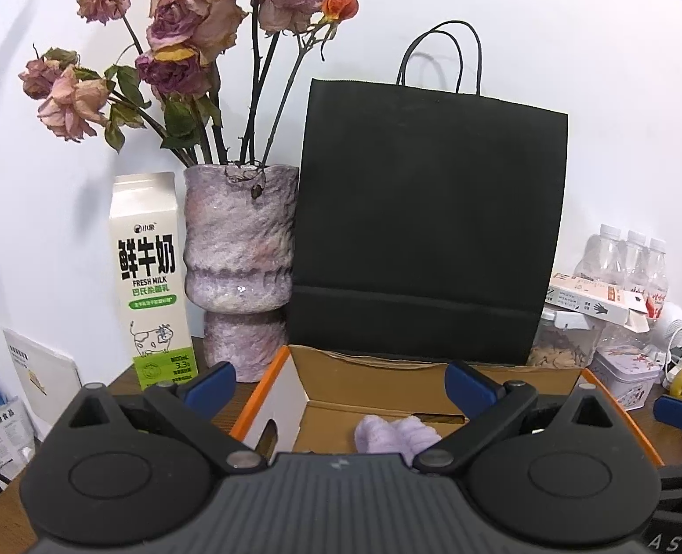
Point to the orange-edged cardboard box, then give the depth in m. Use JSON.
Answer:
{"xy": [386, 363], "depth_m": 0.304}

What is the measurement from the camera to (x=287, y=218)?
1.053ft

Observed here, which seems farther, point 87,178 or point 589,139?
point 87,178

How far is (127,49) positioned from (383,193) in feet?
1.649

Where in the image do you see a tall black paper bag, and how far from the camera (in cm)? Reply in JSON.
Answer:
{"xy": [430, 227], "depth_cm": 28.7}

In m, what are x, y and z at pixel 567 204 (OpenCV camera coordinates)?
(0.310, -0.100, 0.365)

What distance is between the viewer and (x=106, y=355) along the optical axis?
1.735ft

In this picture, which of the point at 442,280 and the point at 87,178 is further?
the point at 87,178

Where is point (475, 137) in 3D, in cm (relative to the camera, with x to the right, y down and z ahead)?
(12.1, -12.6, 25.9)

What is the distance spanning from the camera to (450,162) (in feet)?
0.885

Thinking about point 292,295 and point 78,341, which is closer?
point 292,295

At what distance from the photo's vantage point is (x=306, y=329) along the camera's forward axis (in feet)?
1.063

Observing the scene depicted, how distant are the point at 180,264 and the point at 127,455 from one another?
286 mm

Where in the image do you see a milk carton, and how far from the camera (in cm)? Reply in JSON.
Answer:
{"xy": [149, 275], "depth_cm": 28.5}

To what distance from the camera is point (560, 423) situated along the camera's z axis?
0.063 meters

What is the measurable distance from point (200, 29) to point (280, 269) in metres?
0.239

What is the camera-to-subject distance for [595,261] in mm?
359

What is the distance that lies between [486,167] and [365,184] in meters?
0.113

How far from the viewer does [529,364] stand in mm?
320

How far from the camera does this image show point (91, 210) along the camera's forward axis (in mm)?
445
